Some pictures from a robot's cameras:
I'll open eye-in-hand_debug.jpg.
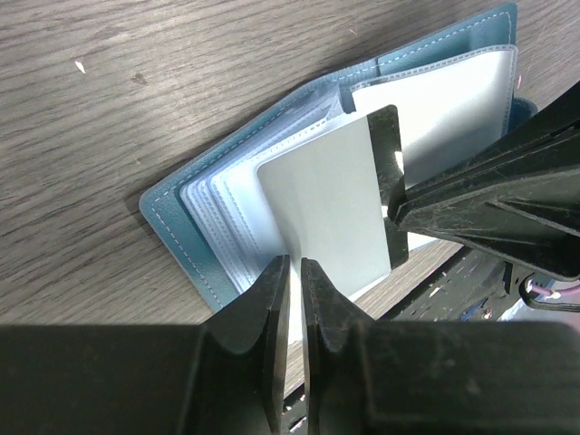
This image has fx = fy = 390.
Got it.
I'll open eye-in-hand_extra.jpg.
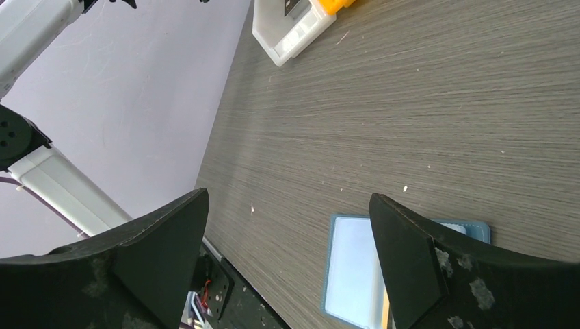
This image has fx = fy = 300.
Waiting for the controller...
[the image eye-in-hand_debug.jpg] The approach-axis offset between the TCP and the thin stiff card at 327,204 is 18 mm.
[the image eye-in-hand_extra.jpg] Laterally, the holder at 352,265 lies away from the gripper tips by 62 mm right.
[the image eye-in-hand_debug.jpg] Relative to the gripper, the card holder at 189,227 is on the left.
